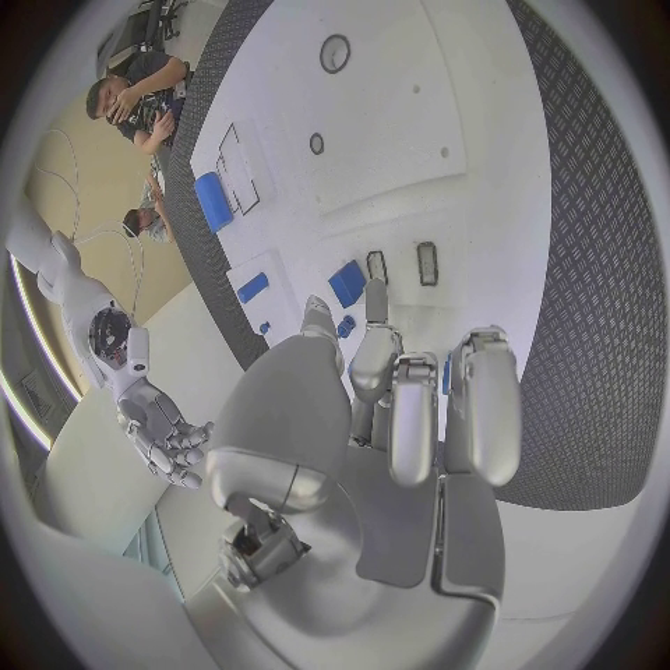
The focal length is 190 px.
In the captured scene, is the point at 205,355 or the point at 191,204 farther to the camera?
the point at 205,355

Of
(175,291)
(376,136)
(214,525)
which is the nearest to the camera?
(376,136)

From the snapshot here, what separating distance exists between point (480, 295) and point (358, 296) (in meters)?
0.08

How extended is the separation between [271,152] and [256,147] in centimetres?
1.7

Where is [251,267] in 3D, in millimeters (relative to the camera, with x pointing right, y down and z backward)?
(-111, -74, -222)

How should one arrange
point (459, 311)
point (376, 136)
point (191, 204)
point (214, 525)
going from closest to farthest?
1. point (376, 136)
2. point (459, 311)
3. point (191, 204)
4. point (214, 525)

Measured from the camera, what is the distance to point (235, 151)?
12.6cm

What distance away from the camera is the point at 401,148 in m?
0.08

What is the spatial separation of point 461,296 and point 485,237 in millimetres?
33

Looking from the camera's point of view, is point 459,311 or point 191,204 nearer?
point 459,311

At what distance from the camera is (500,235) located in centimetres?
7.6

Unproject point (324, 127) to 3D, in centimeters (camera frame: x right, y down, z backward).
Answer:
(-0.9, -11.0, -9.4)

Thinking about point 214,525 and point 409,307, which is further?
point 214,525

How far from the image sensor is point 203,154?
17.5 centimetres

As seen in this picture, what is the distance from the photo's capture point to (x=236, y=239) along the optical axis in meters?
0.23

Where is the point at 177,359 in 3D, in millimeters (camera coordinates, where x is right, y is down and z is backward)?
(-1182, 117, -1099)

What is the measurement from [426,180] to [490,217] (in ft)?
0.13

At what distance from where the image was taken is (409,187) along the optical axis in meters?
0.09

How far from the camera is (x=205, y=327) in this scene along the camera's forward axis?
1.26 m

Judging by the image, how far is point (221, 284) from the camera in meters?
0.36

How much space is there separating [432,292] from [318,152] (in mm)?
109

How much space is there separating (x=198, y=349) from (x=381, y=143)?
1.59m

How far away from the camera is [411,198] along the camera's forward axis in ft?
0.32
